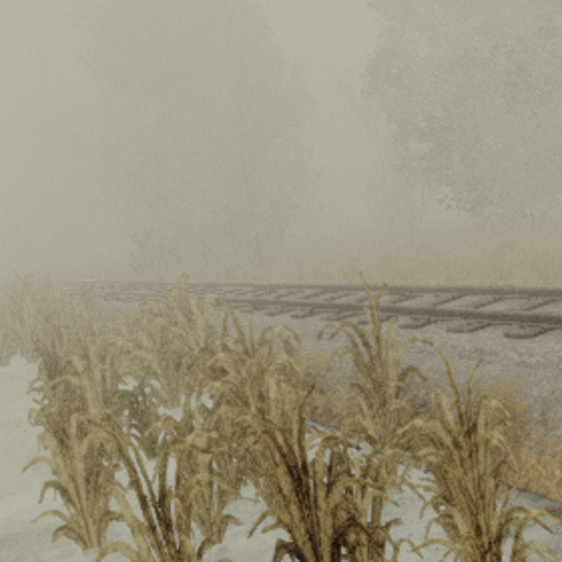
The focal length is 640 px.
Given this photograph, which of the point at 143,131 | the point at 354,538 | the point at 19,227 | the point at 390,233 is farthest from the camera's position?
the point at 19,227

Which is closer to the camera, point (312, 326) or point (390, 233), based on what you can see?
point (312, 326)

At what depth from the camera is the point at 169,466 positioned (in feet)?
26.8

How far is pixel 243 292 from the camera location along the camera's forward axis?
16.9 m

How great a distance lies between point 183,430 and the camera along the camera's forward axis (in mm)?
5316

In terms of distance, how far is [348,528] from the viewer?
142 inches

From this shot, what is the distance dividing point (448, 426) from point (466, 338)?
4446 mm

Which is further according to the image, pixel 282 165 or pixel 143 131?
pixel 143 131

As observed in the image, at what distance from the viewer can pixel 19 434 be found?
10963 mm

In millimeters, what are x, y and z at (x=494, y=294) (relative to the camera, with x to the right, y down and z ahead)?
(3584, 245, 10394)

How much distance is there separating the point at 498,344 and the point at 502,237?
1662 cm

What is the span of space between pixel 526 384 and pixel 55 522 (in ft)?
17.5

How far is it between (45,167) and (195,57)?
32.5 m

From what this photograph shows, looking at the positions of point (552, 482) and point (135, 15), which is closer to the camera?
point (552, 482)

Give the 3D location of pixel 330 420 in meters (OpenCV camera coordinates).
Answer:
(0.64, 1.78, 7.92)

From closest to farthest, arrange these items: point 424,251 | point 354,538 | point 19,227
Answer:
1. point 354,538
2. point 424,251
3. point 19,227

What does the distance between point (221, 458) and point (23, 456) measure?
471cm

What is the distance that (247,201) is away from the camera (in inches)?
1110

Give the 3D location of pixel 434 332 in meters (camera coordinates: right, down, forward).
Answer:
(2.20, 0.75, 8.87)

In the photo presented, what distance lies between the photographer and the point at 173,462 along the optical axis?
828 centimetres

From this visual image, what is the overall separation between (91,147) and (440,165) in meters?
33.6

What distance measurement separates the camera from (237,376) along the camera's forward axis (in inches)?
252
